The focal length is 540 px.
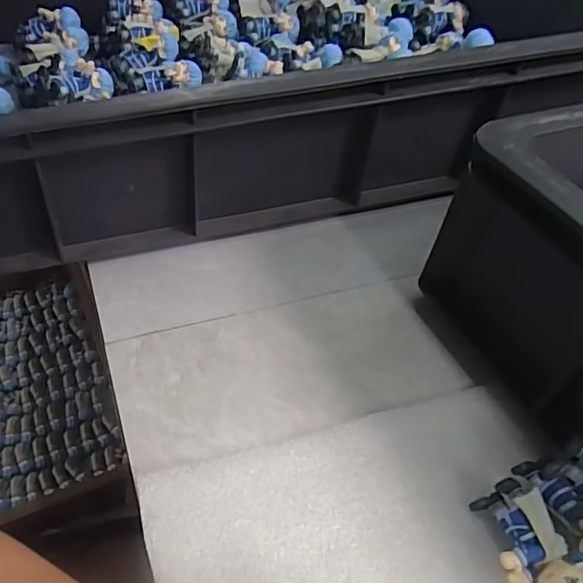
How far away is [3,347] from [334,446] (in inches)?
37.40

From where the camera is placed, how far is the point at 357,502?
0.286 meters

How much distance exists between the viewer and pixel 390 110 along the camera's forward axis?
40.5cm

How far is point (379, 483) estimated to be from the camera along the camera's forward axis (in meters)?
0.295

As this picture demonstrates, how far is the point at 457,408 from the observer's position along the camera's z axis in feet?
1.111

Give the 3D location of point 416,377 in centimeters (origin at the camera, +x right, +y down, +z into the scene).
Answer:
(7.6, 5.6, 35.5)

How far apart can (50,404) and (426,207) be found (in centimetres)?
78.2

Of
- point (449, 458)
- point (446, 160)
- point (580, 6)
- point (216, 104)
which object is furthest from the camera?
point (580, 6)

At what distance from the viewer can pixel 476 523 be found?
0.288 metres

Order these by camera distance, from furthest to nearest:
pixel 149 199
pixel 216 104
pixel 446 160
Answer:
pixel 446 160 > pixel 149 199 > pixel 216 104

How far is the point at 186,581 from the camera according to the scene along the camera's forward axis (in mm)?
245

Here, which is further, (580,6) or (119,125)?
(580,6)

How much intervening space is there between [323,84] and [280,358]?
0.590ft

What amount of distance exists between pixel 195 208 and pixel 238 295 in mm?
78

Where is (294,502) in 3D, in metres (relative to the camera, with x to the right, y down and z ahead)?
(0.000, 0.111, 0.280)

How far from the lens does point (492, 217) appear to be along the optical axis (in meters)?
0.335

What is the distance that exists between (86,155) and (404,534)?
0.934ft

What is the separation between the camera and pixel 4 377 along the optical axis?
984mm

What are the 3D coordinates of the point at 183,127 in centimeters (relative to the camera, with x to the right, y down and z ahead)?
(-7.1, -10.3, 34.3)

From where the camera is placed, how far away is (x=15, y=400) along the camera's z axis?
0.950 metres

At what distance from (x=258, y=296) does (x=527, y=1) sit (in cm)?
39.3

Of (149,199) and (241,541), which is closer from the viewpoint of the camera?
(241,541)

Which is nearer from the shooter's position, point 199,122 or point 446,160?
point 199,122
